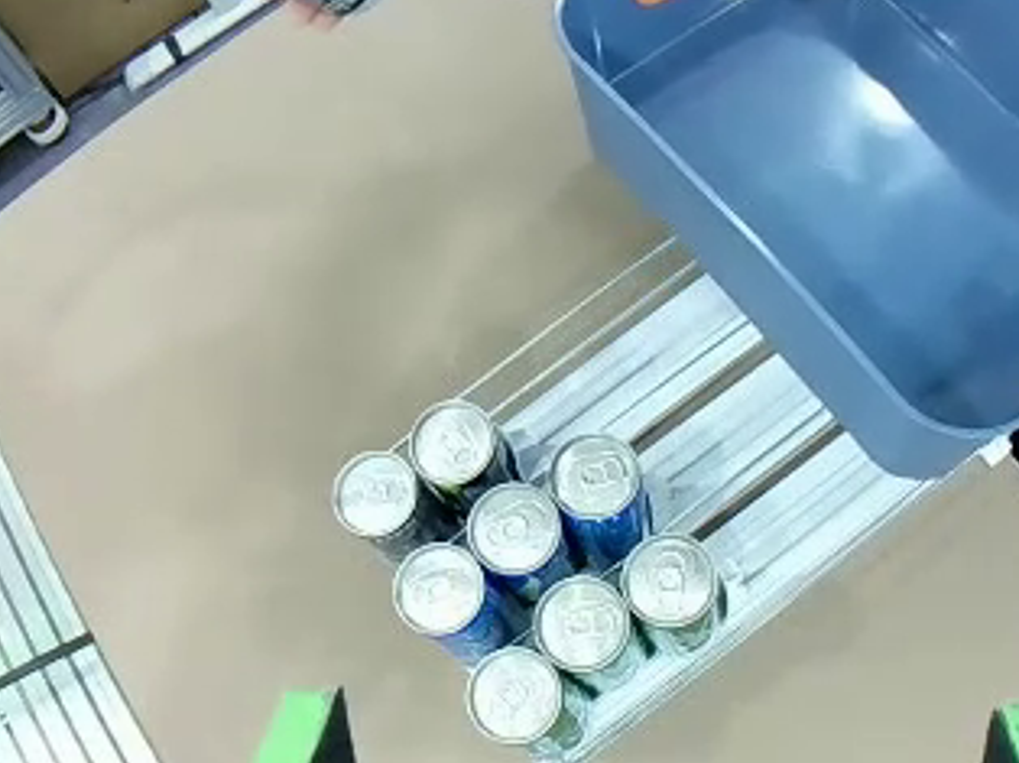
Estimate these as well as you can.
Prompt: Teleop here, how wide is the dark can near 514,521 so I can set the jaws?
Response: 6.3 cm

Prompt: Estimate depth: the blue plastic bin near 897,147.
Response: 56.7 cm

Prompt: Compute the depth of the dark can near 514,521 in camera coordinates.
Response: 63.8 cm

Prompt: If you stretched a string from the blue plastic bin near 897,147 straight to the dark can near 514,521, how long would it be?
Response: 28.5 cm

